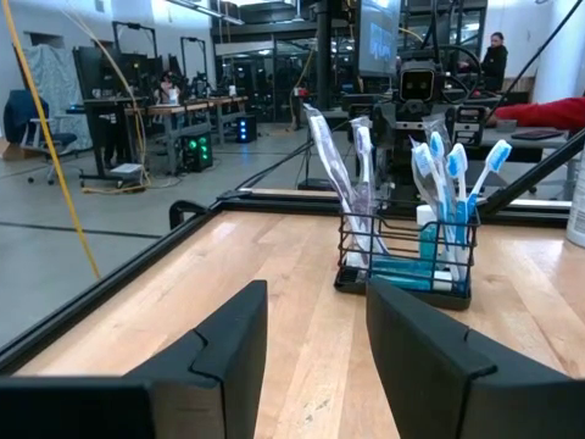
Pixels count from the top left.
Is the toothbrush near [500, 151] to the gripper's left or to its right?
Right.
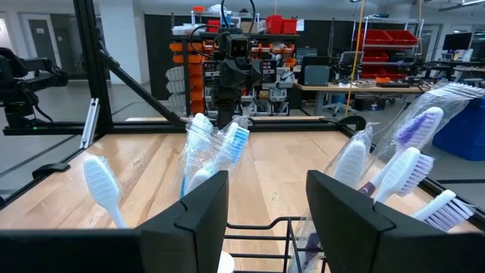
Is the brush near [411, 167] to the gripper's left or to its right?
Right.
